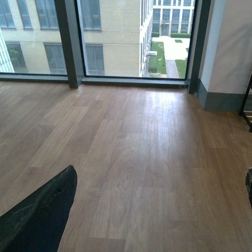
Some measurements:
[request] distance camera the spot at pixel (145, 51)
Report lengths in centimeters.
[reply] roughly 155.9 cm
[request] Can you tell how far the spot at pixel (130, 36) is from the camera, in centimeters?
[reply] roughly 150.6 cm
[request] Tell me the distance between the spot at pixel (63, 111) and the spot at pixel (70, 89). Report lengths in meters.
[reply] roughly 0.330 m
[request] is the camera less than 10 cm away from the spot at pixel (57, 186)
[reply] yes
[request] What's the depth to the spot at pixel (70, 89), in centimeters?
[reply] roughly 151.5 cm
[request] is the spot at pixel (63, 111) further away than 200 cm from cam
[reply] no
